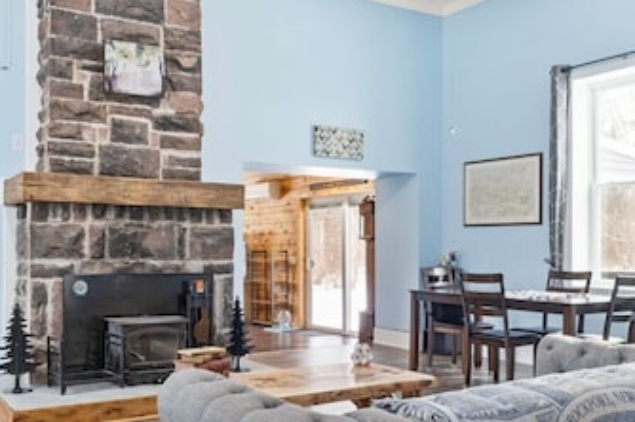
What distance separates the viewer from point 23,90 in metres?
4.99

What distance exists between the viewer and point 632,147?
639 centimetres

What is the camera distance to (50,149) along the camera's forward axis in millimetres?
4677

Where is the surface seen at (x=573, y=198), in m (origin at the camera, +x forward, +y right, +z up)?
(6.61, 2.28, 0.08)

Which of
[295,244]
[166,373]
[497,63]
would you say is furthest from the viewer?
[295,244]

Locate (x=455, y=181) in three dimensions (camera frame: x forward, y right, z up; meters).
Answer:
(7.60, 1.44, 0.29)

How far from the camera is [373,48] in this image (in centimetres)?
735

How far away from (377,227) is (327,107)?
1742mm

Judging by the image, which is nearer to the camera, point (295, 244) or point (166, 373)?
point (166, 373)

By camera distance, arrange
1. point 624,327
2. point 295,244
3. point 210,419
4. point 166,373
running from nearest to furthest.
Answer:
point 210,419, point 166,373, point 624,327, point 295,244

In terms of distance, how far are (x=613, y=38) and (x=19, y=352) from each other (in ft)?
18.1

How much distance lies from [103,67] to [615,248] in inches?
185

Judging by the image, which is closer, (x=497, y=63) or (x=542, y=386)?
(x=542, y=386)

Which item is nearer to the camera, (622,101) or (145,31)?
(145,31)

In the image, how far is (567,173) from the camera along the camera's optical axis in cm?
650

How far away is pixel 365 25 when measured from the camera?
7306 mm

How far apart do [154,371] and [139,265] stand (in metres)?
0.82

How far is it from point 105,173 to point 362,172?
10.5ft

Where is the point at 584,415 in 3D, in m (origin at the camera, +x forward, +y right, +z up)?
(1.99, 0.74, -0.59)

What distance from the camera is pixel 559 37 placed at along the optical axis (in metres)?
6.72

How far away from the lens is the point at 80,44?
16.1 feet

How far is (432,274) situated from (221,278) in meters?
2.59

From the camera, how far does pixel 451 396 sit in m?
1.87
